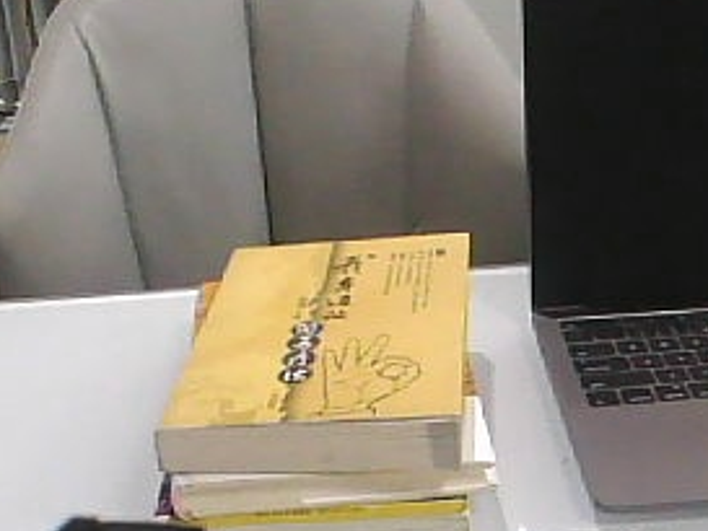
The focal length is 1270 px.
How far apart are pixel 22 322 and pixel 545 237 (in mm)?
352

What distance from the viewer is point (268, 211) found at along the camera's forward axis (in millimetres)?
1150

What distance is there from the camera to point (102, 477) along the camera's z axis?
0.676 m

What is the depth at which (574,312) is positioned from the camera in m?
0.790

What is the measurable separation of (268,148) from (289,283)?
0.430 meters

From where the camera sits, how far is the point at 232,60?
1.126m

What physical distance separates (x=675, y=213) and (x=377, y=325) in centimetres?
22.3

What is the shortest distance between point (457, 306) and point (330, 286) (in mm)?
82

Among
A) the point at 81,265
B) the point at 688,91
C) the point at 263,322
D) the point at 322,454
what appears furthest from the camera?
the point at 81,265

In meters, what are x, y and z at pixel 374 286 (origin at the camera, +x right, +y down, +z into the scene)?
(0.012, 0.012, 0.713)

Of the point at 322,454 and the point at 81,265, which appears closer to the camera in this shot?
the point at 322,454

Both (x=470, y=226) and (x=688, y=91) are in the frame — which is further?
(x=470, y=226)

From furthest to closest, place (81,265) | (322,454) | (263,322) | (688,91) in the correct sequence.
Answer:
(81,265) → (688,91) → (263,322) → (322,454)

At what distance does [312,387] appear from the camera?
617 mm

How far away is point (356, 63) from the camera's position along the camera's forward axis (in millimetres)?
1117

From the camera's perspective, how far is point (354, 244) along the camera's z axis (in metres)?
0.771

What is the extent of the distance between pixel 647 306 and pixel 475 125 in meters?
0.319

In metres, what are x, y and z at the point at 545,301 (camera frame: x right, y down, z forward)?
(0.120, 0.023, 0.791)

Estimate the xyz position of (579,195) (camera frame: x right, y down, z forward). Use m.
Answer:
(0.137, -0.042, 0.774)

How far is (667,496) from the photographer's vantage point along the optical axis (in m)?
0.610

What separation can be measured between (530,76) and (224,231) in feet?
1.458

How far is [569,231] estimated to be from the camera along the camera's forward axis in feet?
2.556
